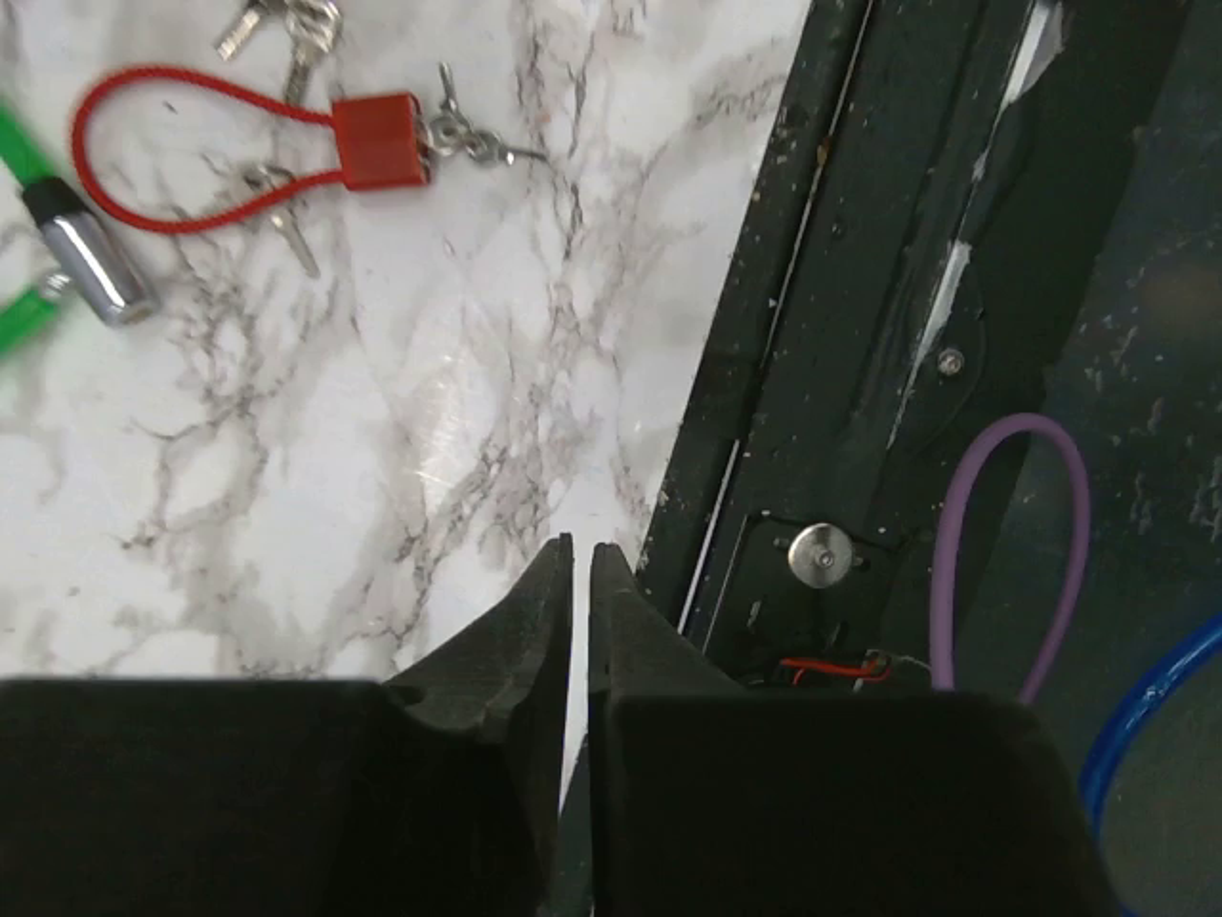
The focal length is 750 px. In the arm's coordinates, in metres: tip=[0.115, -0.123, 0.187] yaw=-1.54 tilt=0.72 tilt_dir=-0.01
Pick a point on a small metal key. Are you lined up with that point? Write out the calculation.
Small metal key: pixel (226, 42)
Spot straight below the gripper: (587, 445)
Offset right in the image ≈ -0.139 m
Offset up in the image ≈ 0.160 m
Image right, in the arm's axes = (cos(yaw), sin(yaw)) = (cos(-1.54), sin(-1.54)) = (0.031, -1.000)
Image up, in the arm's axes = (-sin(yaw), cos(yaw)) = (1.000, 0.031)
Move = offset right * image right + offset up * image up = -0.139 * (0.031, -1.000) + 0.160 * (1.000, 0.031) = (0.156, 0.144) m
Goal = tip + move = (0.115, -0.123) + (0.156, 0.144) = (0.271, 0.021) m
Length of the move = sqrt(0.156^2 + 0.144^2) = 0.212 m
Lined up (within 0.02 m)? 0.212 >= 0.02, so no
